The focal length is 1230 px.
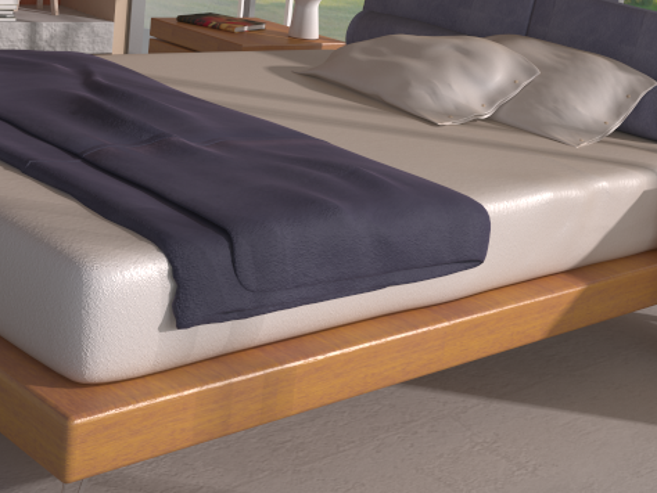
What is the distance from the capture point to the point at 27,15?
265 inches

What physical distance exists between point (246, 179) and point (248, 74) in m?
1.48

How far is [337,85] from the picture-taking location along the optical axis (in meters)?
4.11

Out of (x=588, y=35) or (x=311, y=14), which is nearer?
(x=588, y=35)

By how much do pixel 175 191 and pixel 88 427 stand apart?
0.56 meters

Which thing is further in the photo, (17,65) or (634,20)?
(634,20)

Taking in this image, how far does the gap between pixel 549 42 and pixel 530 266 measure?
4.04 feet

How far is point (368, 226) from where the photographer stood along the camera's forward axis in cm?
262

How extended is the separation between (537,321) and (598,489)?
473 millimetres

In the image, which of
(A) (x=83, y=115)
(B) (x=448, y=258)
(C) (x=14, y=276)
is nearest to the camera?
(C) (x=14, y=276)

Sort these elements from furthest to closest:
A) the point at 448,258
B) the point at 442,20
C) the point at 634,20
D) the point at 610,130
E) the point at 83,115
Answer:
the point at 442,20 > the point at 634,20 > the point at 610,130 > the point at 83,115 > the point at 448,258

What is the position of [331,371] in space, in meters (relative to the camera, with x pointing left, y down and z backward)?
(-0.01, 0.26, -2.63)

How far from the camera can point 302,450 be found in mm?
2852

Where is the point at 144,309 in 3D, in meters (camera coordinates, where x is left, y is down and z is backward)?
(0.34, 0.11, -2.33)

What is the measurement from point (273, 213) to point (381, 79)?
1472 millimetres

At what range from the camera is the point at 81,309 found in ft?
7.46

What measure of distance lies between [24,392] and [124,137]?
82cm

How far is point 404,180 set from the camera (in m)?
2.90

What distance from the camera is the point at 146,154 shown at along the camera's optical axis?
2.85 metres

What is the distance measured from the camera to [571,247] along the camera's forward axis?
3218mm

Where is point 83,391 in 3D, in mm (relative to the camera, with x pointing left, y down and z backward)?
(445, 262, -2329)

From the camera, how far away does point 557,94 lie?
12.3 ft

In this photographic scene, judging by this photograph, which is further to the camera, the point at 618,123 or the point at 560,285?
the point at 618,123
